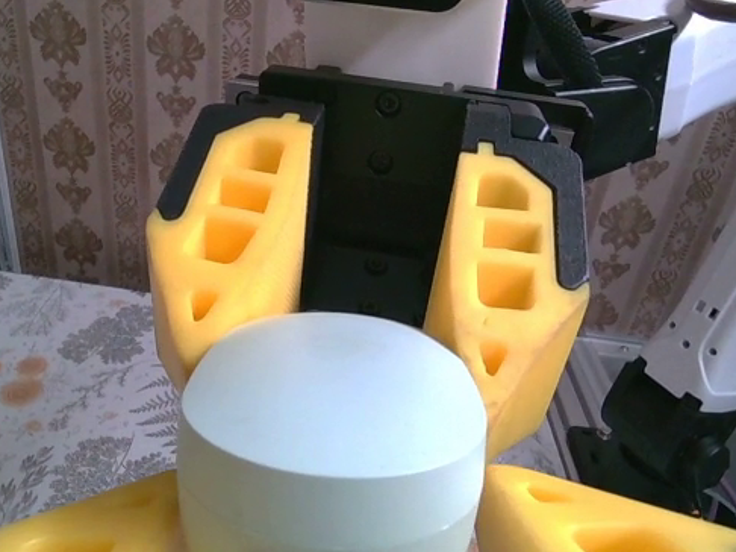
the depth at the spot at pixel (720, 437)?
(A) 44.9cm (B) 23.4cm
A
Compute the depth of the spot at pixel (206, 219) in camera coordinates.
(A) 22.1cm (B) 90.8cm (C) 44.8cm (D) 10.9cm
D
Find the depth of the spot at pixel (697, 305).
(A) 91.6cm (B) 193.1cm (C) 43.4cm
C
